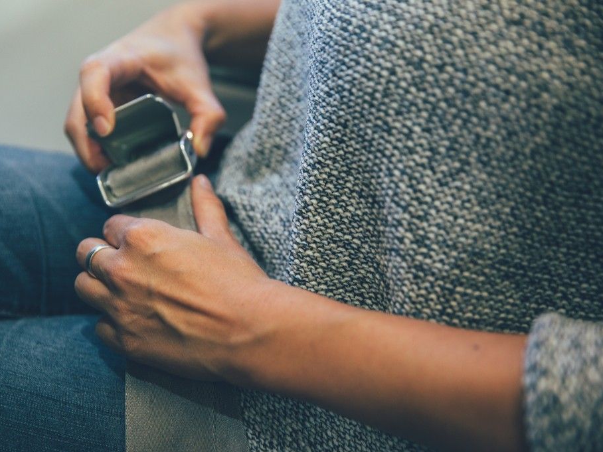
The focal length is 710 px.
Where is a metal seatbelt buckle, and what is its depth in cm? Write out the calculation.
Pixel: (143, 151)
Endpoints: (115, 206), (168, 105)
Apparent span = √((168 - 115)² + (206 - 105)²) = 114 px
Actual span ≈ 6.3 cm
Depth = focal length × actual span / apparent span = 710 × 6.3 / 114 = 39.2 cm
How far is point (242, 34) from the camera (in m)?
0.472
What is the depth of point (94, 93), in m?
0.391
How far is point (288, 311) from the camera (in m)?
0.307
